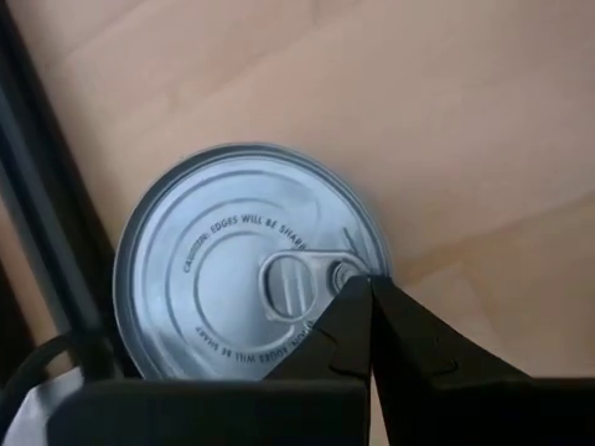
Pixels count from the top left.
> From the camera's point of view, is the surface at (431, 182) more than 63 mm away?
Yep.
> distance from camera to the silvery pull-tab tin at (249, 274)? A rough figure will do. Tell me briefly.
Close to 133 mm.
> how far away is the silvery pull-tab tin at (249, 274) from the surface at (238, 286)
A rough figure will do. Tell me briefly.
About 6 mm.
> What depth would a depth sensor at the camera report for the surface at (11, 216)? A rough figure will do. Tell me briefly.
The camera is 157 mm from the surface at (11, 216).
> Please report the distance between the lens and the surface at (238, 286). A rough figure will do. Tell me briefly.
Around 134 mm.
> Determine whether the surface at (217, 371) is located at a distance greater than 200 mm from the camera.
Nope.
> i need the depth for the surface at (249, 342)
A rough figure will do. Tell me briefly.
It's roughly 131 mm from the lens.
